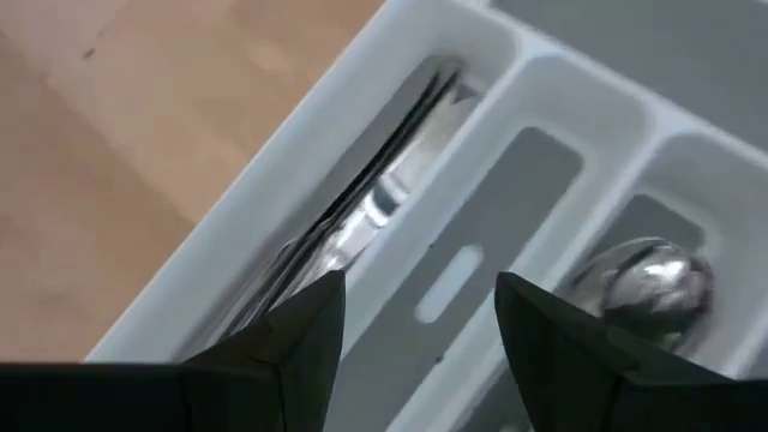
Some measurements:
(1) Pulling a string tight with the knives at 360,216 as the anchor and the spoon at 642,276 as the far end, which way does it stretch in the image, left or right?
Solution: right
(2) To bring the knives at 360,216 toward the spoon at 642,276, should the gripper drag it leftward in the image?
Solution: no
